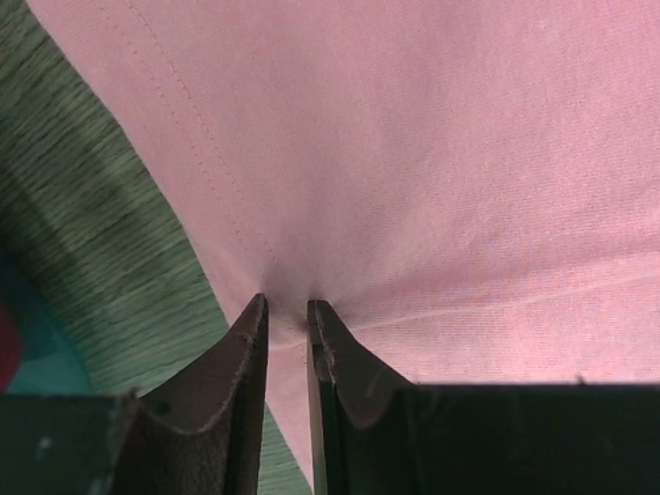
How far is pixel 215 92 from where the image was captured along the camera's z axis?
0.441ft

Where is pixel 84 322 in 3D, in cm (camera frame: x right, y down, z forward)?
(-9.0, 2.7, 19.0)

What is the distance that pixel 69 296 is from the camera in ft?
0.611

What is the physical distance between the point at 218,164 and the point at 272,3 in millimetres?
44

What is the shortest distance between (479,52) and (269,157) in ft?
0.187

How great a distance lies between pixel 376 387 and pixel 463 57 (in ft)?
0.237

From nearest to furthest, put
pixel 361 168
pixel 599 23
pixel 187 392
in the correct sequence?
pixel 187 392
pixel 599 23
pixel 361 168

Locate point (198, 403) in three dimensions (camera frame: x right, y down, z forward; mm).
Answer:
(-19, 23, 76)

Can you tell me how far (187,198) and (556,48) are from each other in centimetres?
10.1

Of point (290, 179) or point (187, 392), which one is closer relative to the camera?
point (187, 392)

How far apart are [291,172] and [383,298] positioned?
0.141 ft

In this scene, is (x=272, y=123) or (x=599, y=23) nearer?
(x=599, y=23)

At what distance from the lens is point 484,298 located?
0.141m

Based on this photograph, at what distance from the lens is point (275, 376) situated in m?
0.174

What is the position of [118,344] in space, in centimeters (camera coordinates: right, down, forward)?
(-7.7, 3.5, 19.0)

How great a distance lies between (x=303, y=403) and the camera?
0.581ft

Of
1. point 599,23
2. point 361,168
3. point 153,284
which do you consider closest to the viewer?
point 599,23

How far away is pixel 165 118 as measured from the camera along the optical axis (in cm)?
14.2

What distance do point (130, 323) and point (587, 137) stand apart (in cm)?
15.1

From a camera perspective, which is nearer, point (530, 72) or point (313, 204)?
point (530, 72)

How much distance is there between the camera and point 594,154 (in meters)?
0.117

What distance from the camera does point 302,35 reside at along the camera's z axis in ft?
0.400

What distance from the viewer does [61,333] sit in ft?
0.612
